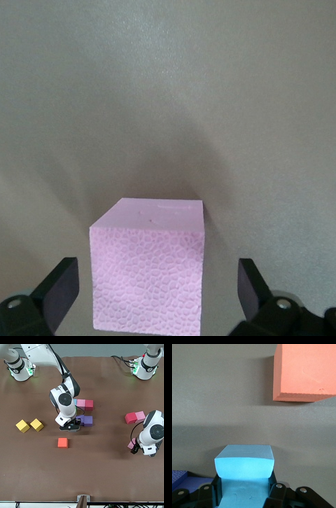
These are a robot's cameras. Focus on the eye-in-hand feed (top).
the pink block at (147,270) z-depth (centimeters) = 14.0
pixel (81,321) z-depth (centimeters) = 22.0
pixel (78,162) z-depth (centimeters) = 20.3
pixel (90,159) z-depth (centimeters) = 20.2
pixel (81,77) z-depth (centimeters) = 19.5
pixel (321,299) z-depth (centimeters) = 19.7
